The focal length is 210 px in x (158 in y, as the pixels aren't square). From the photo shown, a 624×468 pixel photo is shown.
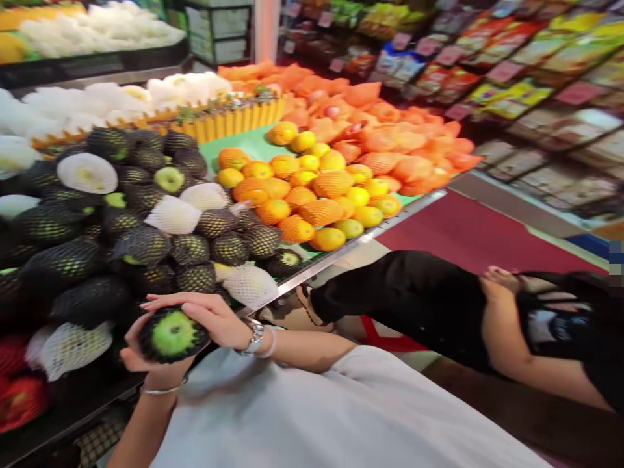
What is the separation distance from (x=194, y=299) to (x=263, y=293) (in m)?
0.210

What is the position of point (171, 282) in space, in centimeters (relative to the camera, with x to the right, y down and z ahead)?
(-24.4, 11.4, 30.7)

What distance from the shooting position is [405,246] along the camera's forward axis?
1886 mm

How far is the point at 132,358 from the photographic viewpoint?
151mm

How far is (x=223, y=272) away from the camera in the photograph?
0.409m

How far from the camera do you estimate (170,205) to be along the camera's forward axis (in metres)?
0.346

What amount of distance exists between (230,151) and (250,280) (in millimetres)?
473

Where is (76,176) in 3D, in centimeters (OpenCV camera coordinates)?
(-44.2, -15.0, 28.4)

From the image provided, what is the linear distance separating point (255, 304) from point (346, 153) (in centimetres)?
72.6

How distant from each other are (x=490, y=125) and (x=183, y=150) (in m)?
2.803

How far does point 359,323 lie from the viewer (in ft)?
4.675

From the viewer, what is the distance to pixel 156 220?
1.071 ft

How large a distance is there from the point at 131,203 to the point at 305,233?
1.330 feet

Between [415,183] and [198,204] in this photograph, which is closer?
[198,204]

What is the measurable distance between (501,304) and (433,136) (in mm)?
757

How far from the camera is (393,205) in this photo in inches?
26.78

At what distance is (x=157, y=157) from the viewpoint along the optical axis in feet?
1.394

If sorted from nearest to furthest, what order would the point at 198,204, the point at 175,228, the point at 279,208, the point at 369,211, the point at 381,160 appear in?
the point at 175,228 < the point at 198,204 < the point at 279,208 < the point at 369,211 < the point at 381,160

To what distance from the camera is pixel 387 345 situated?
1.333m

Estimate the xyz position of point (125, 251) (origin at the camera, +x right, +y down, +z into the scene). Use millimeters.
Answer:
(-263, 32, 230)

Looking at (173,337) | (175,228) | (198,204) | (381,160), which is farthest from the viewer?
(381,160)

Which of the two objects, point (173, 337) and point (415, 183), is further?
point (415, 183)

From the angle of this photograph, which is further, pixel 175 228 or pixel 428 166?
pixel 428 166
